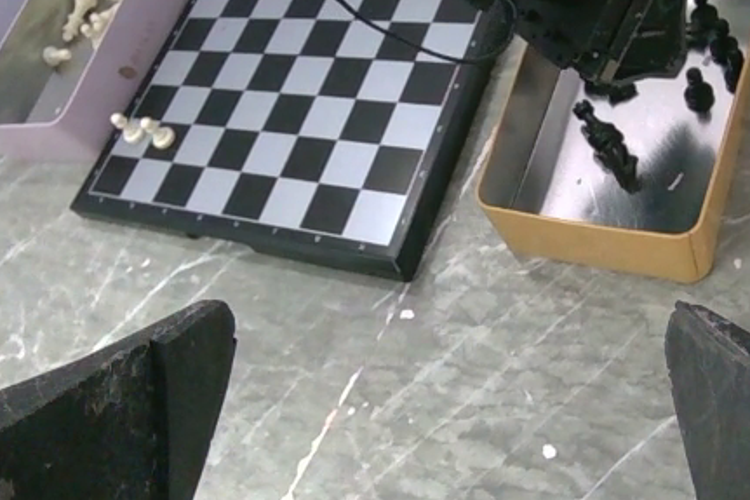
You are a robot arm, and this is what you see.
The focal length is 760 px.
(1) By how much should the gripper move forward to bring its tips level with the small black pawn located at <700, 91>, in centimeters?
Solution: approx. 24.5 centimeters
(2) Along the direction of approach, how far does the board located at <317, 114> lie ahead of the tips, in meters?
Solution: approx. 0.295 meters
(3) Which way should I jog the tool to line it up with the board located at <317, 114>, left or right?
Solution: left
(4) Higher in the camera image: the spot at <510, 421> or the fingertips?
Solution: the fingertips
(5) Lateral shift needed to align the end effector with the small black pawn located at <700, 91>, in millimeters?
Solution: 128 millimeters to the right
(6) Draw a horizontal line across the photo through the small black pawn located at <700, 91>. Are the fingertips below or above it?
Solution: below
